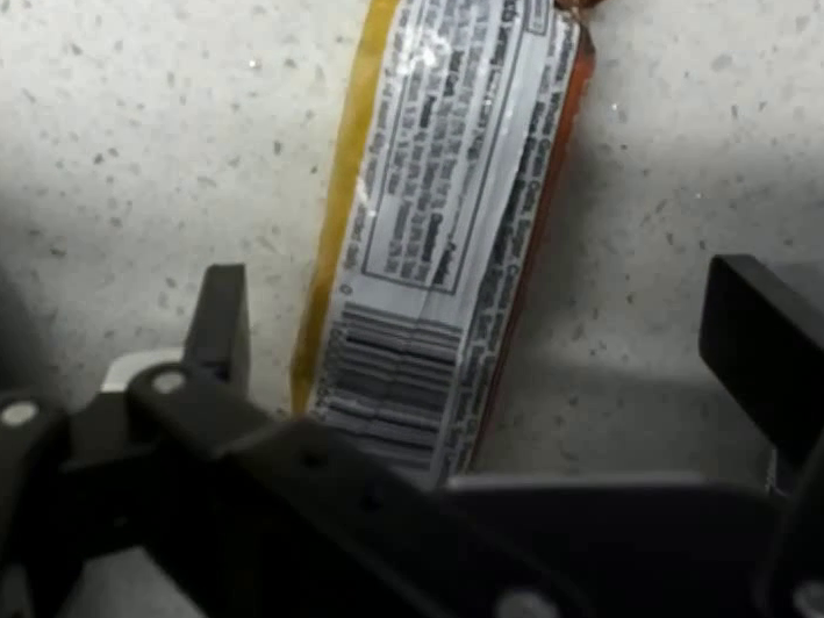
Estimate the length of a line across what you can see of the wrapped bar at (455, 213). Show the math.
Physical span ≈ 4.1 cm
Endpoints: (327, 189), (540, 230)
Span in pixels = sqrt((540 - 327)^2 + (230 - 189)^2) = 217 px
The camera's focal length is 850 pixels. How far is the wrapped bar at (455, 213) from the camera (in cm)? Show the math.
Distance from the camera = focal length * physical span / span in pixels = 850 * 4.1 / 217 = 16.1 cm
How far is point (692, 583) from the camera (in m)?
0.08
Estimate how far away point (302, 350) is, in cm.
17.3
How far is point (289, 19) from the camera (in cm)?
17.5
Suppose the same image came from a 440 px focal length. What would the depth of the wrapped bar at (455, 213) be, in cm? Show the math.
Distance from the camera = focal length * physical span / span in pixels = 440 * 4.1 / 217 = 8.3 cm
